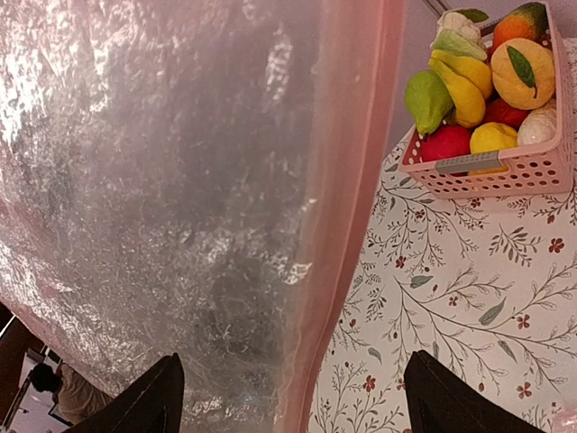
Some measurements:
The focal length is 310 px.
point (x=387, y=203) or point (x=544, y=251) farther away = point (x=387, y=203)
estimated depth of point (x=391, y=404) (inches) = 10.6
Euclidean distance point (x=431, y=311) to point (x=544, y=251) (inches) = 5.5
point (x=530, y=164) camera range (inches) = 8.9
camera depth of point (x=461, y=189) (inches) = 13.2
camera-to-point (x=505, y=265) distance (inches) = 10.1
